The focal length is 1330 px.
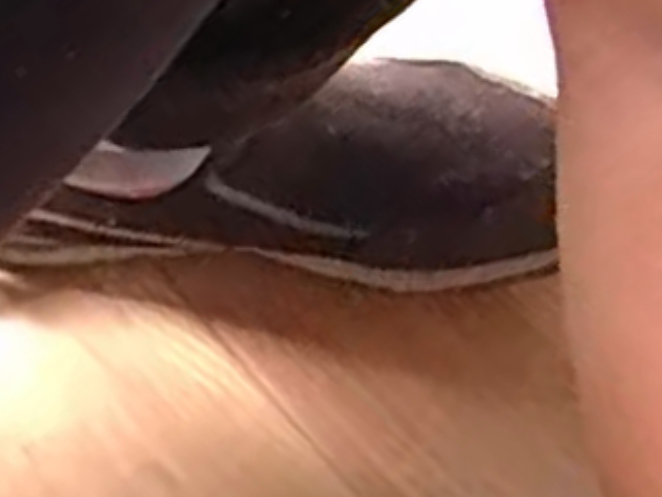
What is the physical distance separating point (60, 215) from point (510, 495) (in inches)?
7.66

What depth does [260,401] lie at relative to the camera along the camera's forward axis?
51.1 centimetres

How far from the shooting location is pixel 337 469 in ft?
1.63

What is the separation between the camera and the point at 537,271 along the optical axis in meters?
0.51

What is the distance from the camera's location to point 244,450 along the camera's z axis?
49.5 cm

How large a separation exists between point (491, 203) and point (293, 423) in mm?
111

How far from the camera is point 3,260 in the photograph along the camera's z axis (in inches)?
21.77

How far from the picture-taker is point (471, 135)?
519 mm

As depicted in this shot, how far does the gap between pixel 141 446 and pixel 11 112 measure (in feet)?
0.75

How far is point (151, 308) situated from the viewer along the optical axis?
21.31 inches

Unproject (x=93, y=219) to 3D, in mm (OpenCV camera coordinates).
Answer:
(-86, -12, 508)

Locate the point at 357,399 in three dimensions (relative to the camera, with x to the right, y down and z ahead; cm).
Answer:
(1.1, 5.6, 51.0)

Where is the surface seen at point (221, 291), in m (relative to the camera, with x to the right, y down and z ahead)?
(-0.042, 0.016, 0.544)

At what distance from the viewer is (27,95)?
0.29 meters

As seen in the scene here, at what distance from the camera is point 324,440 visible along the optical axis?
504 millimetres

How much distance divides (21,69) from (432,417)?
0.26m
